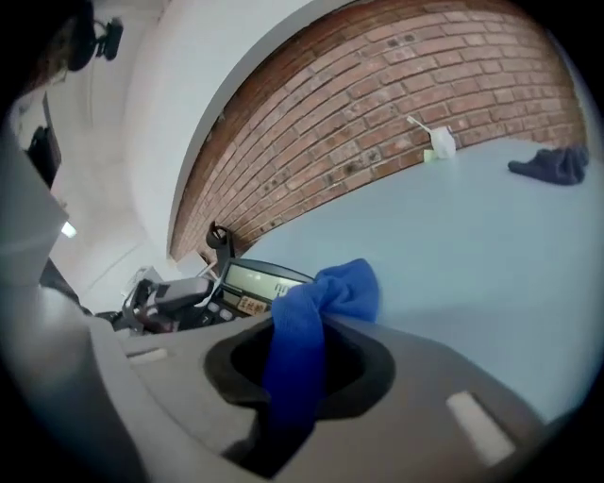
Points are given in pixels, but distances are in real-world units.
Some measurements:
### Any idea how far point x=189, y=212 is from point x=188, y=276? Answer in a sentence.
The estimated distance from point x=188, y=276 to point x=189, y=212 is 28.5 inches.

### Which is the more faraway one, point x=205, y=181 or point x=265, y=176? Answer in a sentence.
Of point x=205, y=181 and point x=265, y=176, the one with the larger depth is point x=205, y=181.

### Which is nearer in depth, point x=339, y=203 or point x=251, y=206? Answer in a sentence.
Between point x=339, y=203 and point x=251, y=206, the one that comes first in depth is point x=339, y=203.

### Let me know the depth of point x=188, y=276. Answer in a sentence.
Point x=188, y=276 is at a depth of 52.7 inches.

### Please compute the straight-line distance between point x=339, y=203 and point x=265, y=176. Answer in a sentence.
The segment joining point x=339, y=203 and point x=265, y=176 has a length of 16.1 inches.

